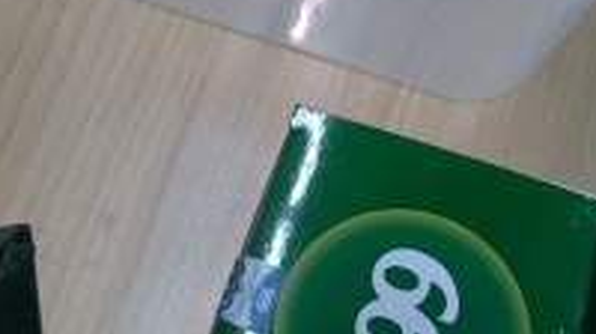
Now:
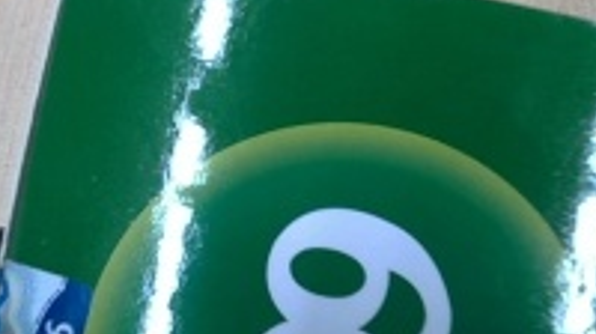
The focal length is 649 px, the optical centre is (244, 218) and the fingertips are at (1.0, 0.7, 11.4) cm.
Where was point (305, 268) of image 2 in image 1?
[391, 275]
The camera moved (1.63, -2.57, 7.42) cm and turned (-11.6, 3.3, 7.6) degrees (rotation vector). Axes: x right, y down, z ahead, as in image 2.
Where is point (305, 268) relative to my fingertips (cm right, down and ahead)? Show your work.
Same point in image 1: (391, 275)
Lens distortion: small
With the camera's turn undone = (391, 275) rotated by (11.6, -3.3, -7.6) degrees = (350, 126)
Shift in y = 126 - 268 = -142 px
Pixels from centre = 126 - 218 = -92 px
Depth = (focal length * move down - pixels from centre * move ahead) / shift = (649 * (-2.57) - (-92) * 7.42) / (-142) = (-1667.93 - (-682.64)) / (-142) = -985.29 / (-142) = 6.9 cm
Right of the camera = (x - centre x) * depth / focal length = (305 - 244) * 6.9 / 649 = 0.6 cm
Down from the camera = (y - centre y) * depth / focal length = (268 - 218) * 6.9 / 649 = 0.5 cm
Offset = (right, down, depth) - fingertips = (0.6, 0.5, 6.9) - (1.0, 0.7, 11.4) = (-0.4, -0.2, -4.5) cm
Between the fingers? maybe
